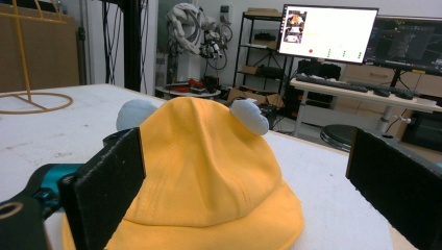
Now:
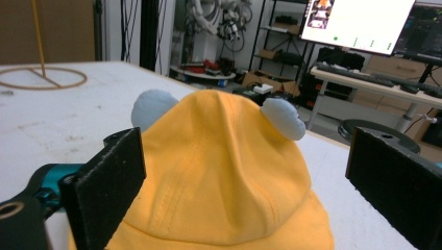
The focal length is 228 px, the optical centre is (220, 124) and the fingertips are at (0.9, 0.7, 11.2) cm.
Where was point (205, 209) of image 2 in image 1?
[185, 197]
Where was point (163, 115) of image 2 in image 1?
[144, 120]
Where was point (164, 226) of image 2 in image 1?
[148, 214]
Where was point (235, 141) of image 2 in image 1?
[207, 137]
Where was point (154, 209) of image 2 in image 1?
[140, 201]
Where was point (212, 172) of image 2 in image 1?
[189, 166]
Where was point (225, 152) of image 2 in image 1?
[200, 149]
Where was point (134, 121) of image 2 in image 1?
[119, 128]
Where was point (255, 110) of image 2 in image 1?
[226, 112]
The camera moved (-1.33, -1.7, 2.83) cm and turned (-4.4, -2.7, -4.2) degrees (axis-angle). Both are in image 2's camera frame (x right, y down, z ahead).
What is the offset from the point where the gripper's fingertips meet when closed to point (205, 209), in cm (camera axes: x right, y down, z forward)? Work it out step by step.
In image 1: (185, 197)
Lens distortion: small
With the camera's turn undone = (185, 197) rotated by (4.4, 2.7, 4.2) degrees = (192, 175)
Parallax in y = 175 - 209 = -34 px
Pixels from centre = 175 - 124 = 51 px
Depth = (focal length * move down - pixels from centre * move ahead) / parallax = (228 * (-1.7) - 51 * 2.83) / (-34) = (-387.6 - 144.33) / (-34) = -531.93 / (-34) = 15.6 cm
Right of the camera = (x - centre x) * depth / focal length = (205 - 220) * 15.6 / 228 = -1.0 cm
Down from the camera = (y - centre y) * depth / focal length = (209 - 124) * 15.6 / 228 = 5.8 cm
From the fingertips = (right, down, depth) - fingertips = (-1.0, 5.8, 15.6) - (0.9, 0.7, 11.2) = (-1.9, 5.1, 4.4) cm
Between the fingers? no
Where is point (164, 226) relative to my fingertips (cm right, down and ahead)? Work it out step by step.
In image 1: (148, 214)
Lens distortion: small
With the camera's turn undone = (148, 214) rotated by (4.4, 2.7, 4.2) degrees = (156, 188)
Parallax in y = 188 - 226 = -38 px
Pixels from centre = 188 - 124 = 64 px
Depth = (focal length * move down - pixels from centre * move ahead) / parallax = (228 * (-1.7) - 64 * 2.83) / (-38) = (-387.6 - 181.12) / (-38) = -568.72 / (-38) = 15.0 cm
Right of the camera = (x - centre x) * depth / focal length = (164 - 220) * 15.0 / 228 = -3.7 cm
Down from the camera = (y - centre y) * depth / focal length = (226 - 124) * 15.0 / 228 = 6.7 cm
From the fingertips = (right, down, depth) - fingertips = (-3.7, 6.7, 15.0) - (0.9, 0.7, 11.2) = (-4.6, 6.0, 3.8) cm
Between the fingers? no
